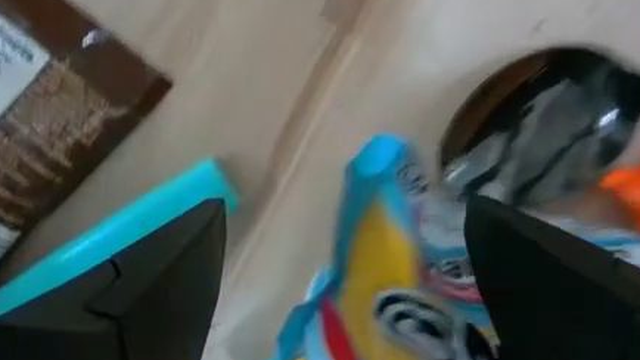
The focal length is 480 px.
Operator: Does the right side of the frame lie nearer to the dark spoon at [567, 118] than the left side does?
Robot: Yes.
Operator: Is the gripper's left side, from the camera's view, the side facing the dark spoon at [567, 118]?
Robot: No.
